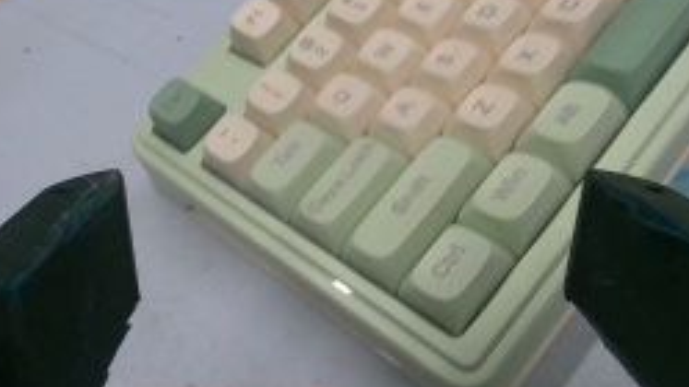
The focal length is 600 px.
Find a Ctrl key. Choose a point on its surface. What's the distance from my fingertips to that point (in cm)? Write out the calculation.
Where the fingertips would meet: pixel (348, 220), depth ≈ 10.8 cm
Ctrl key: pixel (466, 266), depth ≈ 13.3 cm
Ahead = object depth − fingertip depth = 13.3 − 10.8 = 2.5 cm
Right of the fingertips ≈ 2.7 cm
Down from the fingertips ≈ 0.9 cm
Distance = √(ahead² + right² + down²) = √(2.5² + 2.7² + 0.9²) = 3.8 cm
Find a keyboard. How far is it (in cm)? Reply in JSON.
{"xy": [466, 56], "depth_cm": 16.1}
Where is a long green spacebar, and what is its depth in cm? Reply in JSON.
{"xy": [668, 6], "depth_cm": 14.8}
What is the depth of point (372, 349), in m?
0.163
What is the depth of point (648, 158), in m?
0.140
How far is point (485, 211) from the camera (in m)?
0.138
